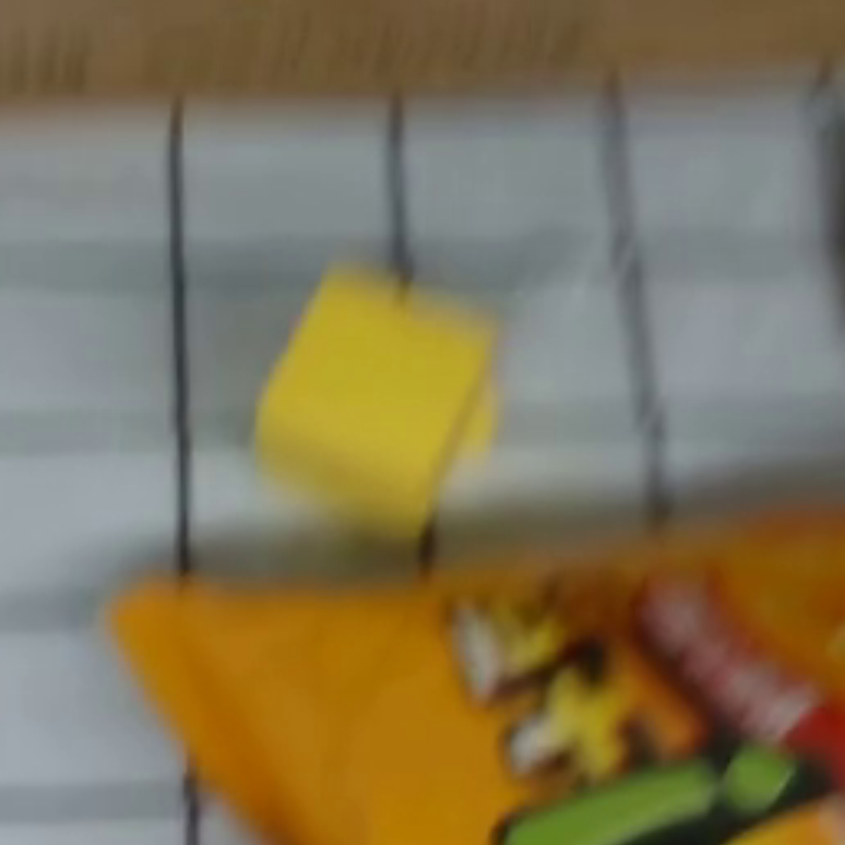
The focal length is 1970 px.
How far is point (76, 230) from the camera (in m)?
0.429
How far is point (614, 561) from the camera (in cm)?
36.2
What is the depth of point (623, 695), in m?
0.326
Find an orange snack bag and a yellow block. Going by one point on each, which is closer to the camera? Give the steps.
Orange snack bag: pixel (617, 813), depth ≈ 31.2 cm
Yellow block: pixel (381, 394), depth ≈ 37.6 cm
Compare the depths: 31.2 < 37.6
Closer: orange snack bag
